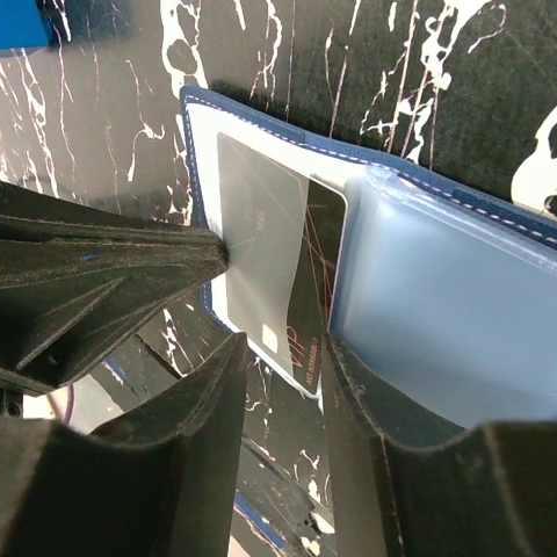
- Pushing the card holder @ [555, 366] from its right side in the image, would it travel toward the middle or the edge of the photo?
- The middle
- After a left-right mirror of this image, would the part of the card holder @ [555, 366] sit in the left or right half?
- Left
